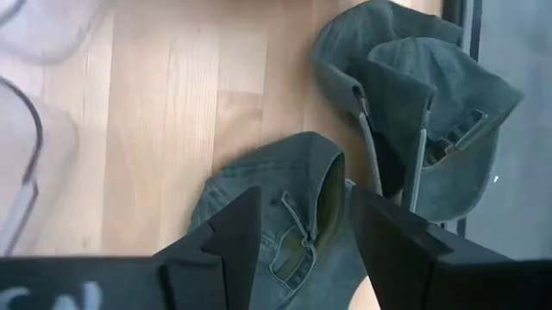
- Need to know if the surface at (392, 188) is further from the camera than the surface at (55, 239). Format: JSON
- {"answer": true}
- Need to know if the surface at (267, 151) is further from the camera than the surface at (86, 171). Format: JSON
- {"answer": true}
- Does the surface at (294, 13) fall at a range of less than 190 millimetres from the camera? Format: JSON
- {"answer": false}
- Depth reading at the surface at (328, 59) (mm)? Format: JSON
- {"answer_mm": 294}
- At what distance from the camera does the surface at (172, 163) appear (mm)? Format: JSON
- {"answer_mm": 271}
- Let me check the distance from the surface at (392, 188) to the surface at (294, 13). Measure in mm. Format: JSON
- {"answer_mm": 229}
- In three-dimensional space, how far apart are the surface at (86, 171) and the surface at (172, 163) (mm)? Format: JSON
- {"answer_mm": 72}
